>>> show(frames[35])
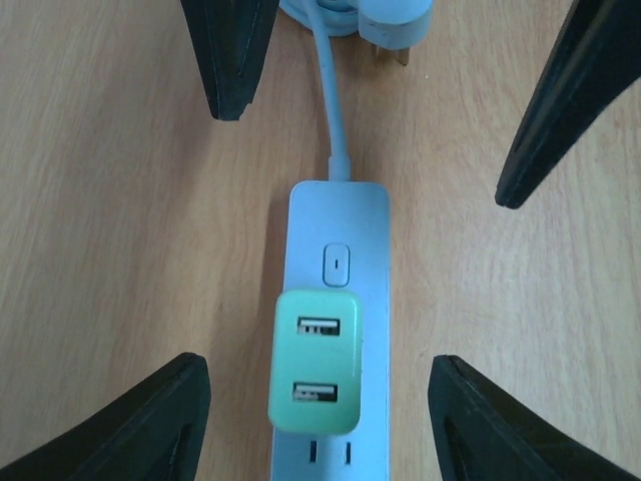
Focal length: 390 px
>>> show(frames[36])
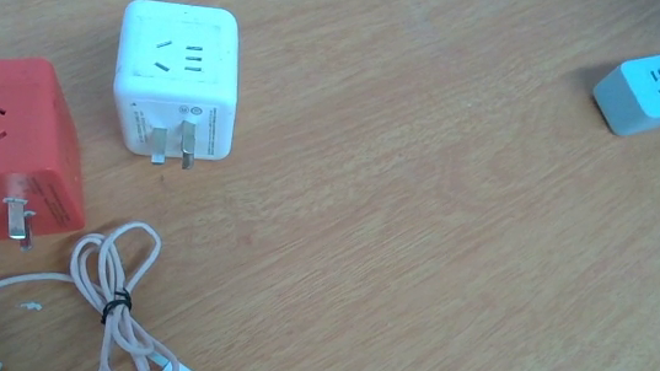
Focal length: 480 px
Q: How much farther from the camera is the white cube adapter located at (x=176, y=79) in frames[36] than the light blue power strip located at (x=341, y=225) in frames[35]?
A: 2.1 inches
